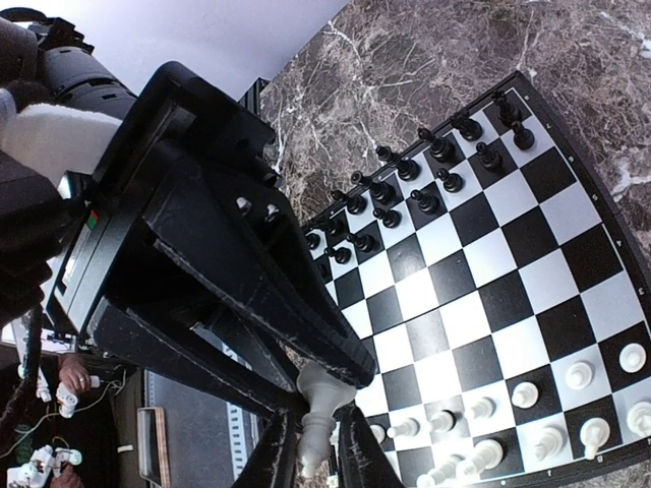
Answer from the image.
Give me the range from the camera to point (559, 400). Reply in plain English. The camera sees point (559, 400) at a depth of 16 centimetres.
Which has more distance from the camera: point (93, 224) or point (410, 104)? Reply in plain English. Of the two, point (410, 104) and point (93, 224), the farther is point (410, 104).
Depth estimate for point (335, 249), please. Reply in plain English. Looking through the camera, point (335, 249) is about 32 centimetres away.
Tell me the distance from the viewpoint to point (434, 354). Reply in plain English. Looking through the camera, point (434, 354) is about 23 centimetres away.
Give an estimate of the distance between point (95, 336) and point (335, 249). Reply in plain English. Going straight from point (95, 336) to point (335, 249) covers 25 centimetres.
